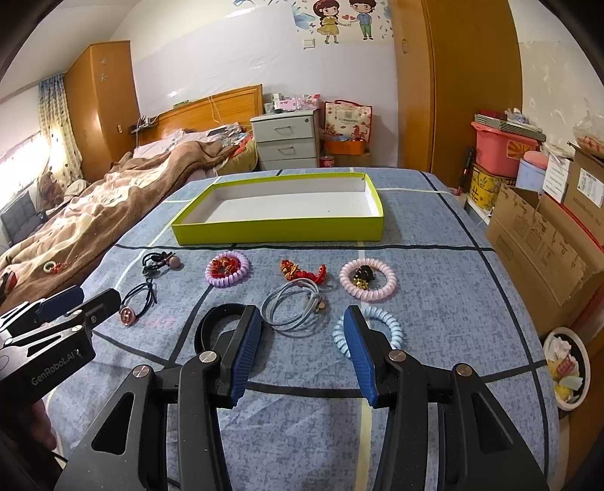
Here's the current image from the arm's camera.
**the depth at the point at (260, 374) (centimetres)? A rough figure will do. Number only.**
15

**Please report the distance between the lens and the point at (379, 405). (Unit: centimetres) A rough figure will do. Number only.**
6

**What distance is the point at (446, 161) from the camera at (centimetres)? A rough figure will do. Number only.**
89

